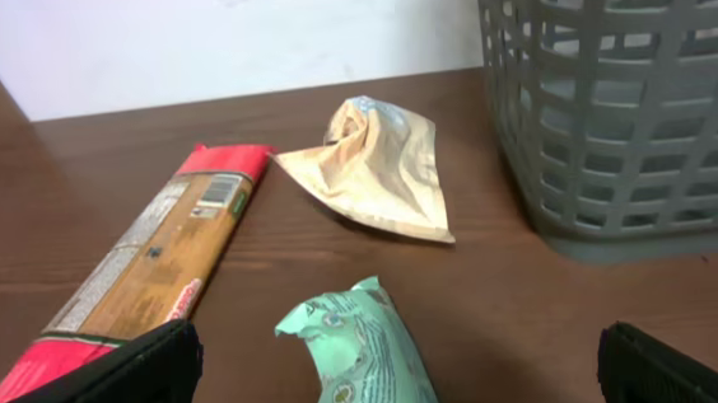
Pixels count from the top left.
Question: If I poke the basket @ 644,57 on its right side, will it slide toward the centre of the photo?
Answer: yes

Question: Should a person facing the camera turn left to look at the basket @ 644,57?
Answer: yes

